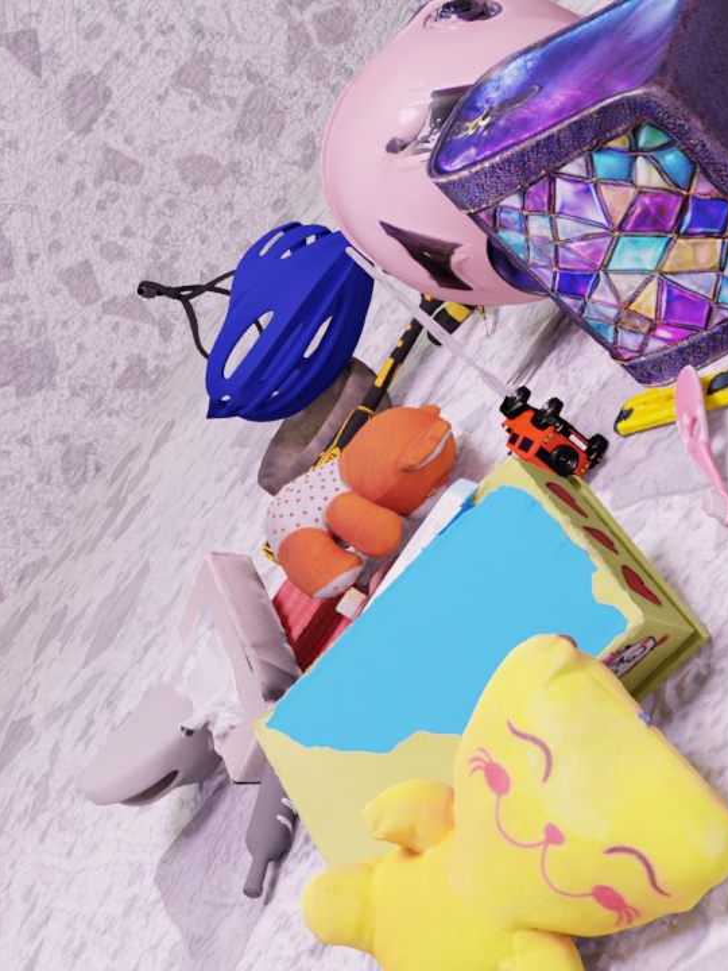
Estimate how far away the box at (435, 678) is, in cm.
64.8
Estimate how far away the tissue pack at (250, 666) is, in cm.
97.7
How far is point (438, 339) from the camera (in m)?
1.11
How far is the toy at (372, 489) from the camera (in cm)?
98.5
